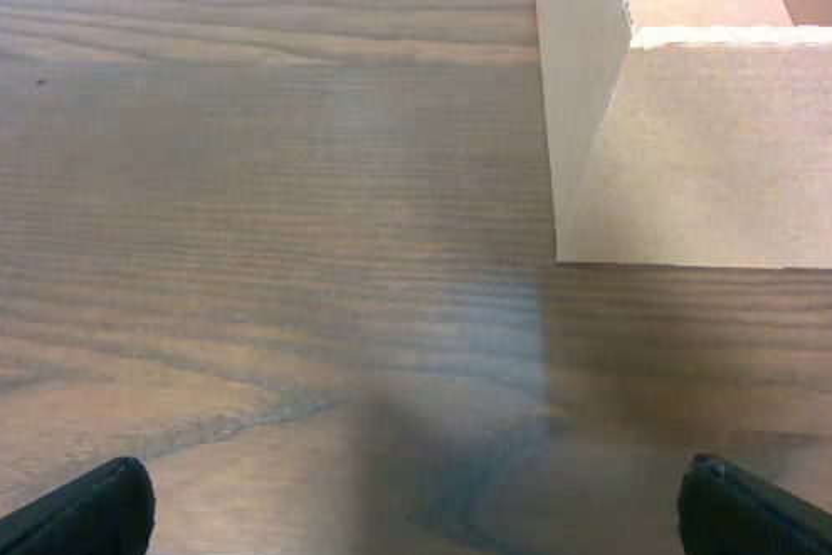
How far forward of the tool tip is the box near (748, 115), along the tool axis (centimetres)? 8.4
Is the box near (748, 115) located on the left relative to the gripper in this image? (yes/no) no
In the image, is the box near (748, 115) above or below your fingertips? above
